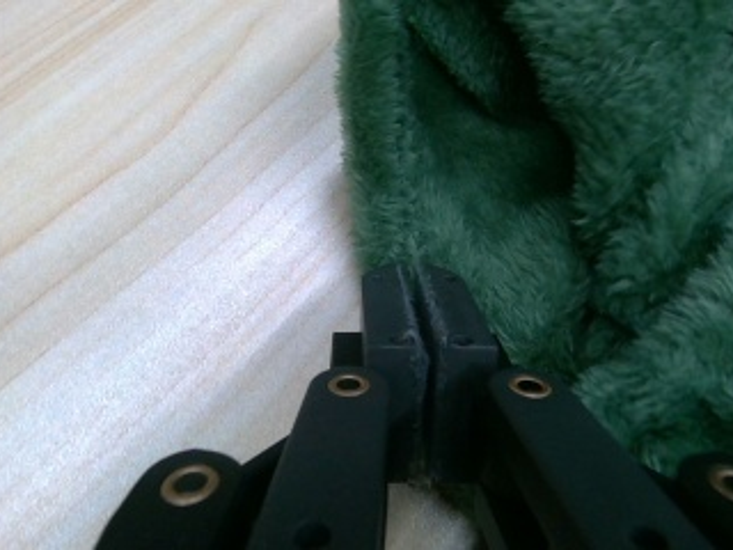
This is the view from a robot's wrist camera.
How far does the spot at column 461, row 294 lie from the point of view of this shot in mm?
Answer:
87
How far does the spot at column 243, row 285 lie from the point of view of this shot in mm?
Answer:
116
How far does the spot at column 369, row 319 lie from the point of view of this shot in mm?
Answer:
81
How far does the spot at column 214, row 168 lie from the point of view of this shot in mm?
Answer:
126
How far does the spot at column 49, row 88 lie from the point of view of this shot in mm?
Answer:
129
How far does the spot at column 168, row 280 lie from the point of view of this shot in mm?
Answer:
114
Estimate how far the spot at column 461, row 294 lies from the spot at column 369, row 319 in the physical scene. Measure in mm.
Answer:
18
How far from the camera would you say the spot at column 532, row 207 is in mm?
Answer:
105
